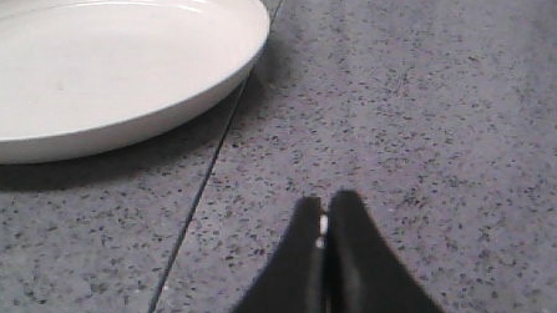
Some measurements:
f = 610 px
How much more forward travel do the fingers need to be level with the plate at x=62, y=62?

It's 8.4 in.

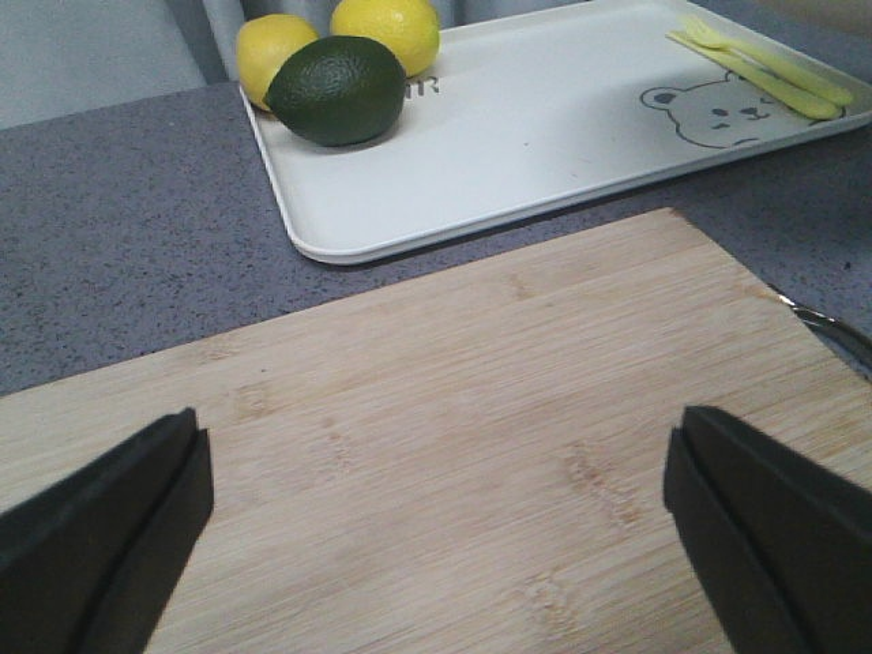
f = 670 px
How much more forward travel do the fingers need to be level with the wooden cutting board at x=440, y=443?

It's 4.3 in.

